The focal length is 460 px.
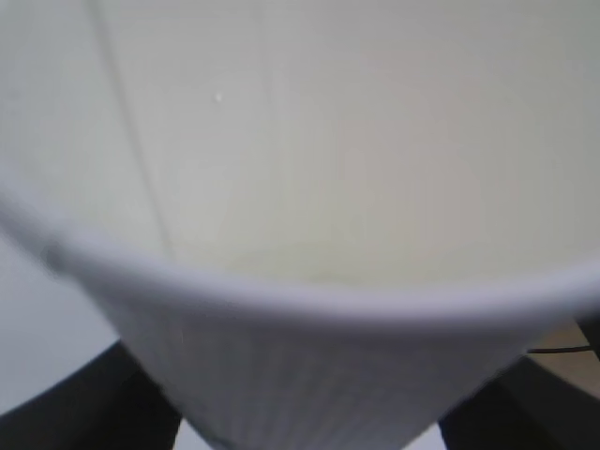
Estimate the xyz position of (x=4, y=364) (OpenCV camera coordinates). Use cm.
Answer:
(-20.1, 10.5, 31.6)

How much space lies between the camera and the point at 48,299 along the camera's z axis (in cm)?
35.8

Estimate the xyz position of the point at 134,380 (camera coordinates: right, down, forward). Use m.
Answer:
(-0.029, 0.030, 0.082)

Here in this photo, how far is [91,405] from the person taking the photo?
0.239 ft

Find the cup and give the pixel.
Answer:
(309, 178)

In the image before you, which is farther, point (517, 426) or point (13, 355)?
point (13, 355)

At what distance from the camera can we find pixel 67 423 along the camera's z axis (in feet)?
0.221

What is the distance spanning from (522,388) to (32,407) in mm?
78

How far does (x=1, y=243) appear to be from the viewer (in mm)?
402

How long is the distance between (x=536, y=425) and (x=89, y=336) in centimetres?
33.0

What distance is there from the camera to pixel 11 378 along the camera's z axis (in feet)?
1.013

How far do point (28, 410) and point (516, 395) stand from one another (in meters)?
0.076

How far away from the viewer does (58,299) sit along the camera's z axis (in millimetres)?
358

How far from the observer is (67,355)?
1.055ft

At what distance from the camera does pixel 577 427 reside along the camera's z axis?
0.065 meters

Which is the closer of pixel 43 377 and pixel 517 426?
pixel 517 426
